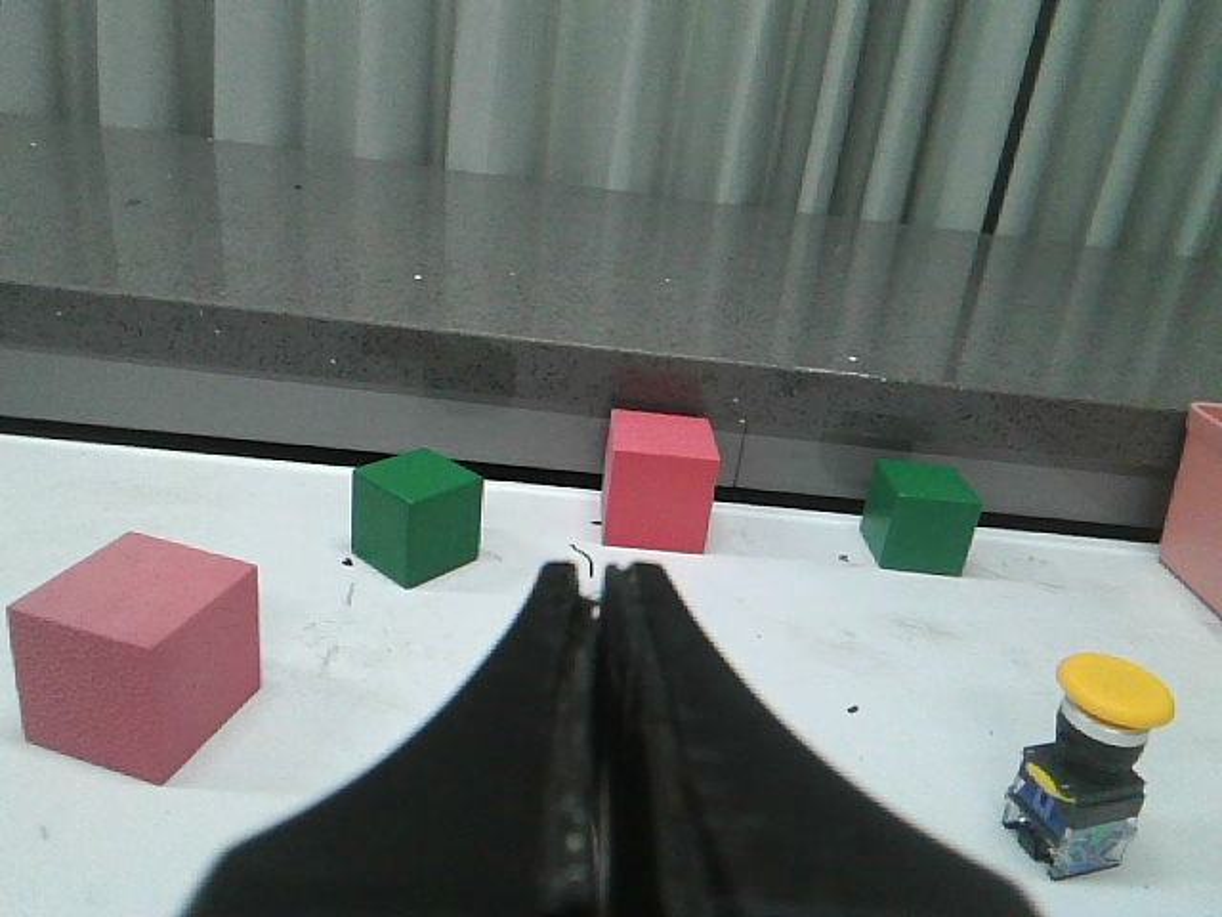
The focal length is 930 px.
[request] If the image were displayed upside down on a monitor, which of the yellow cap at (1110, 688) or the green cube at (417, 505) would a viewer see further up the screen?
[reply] the yellow cap
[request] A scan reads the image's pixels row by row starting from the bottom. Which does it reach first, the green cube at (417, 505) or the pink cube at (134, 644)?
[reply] the pink cube
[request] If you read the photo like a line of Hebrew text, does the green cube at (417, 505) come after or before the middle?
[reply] after
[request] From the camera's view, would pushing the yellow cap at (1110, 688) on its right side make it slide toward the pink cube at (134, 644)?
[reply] yes
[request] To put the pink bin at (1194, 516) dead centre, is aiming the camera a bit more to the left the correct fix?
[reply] no
